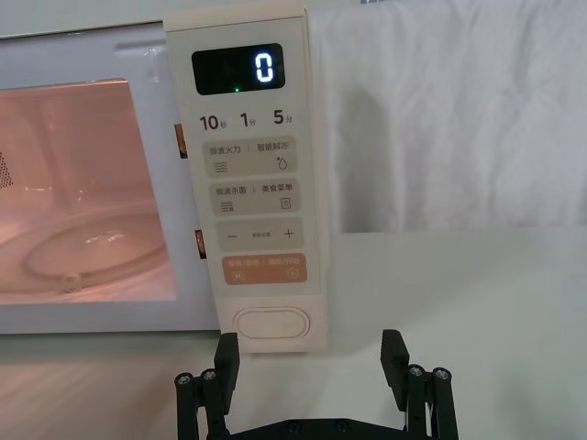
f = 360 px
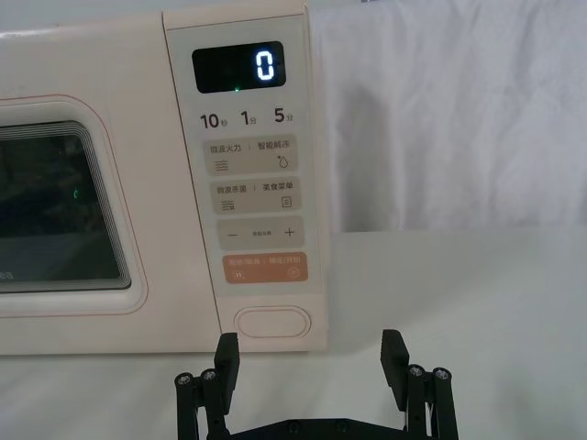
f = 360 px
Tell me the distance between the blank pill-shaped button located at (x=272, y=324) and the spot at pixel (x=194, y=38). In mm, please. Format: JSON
{"answer_mm": 197}
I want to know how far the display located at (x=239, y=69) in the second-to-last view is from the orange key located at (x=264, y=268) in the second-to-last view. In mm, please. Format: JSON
{"answer_mm": 129}
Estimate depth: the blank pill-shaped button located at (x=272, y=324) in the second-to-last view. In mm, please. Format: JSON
{"answer_mm": 271}
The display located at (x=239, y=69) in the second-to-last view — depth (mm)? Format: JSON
{"answer_mm": 206}
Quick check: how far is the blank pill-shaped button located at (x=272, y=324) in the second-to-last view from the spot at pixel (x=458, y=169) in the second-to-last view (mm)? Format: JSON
{"answer_mm": 409}
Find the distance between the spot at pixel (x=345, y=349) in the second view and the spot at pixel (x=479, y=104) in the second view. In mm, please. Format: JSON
{"answer_mm": 405}
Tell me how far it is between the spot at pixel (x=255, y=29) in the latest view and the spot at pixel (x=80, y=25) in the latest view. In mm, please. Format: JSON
{"answer_mm": 104}
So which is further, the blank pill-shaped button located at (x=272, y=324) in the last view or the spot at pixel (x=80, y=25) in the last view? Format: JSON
{"answer": "blank pill-shaped button located at (x=272, y=324) in the last view"}
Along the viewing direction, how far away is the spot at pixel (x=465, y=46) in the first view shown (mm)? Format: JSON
{"answer_mm": 482}
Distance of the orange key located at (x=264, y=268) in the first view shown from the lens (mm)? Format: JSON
{"answer_mm": 253}
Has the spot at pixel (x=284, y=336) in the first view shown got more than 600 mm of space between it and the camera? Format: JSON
{"answer": false}
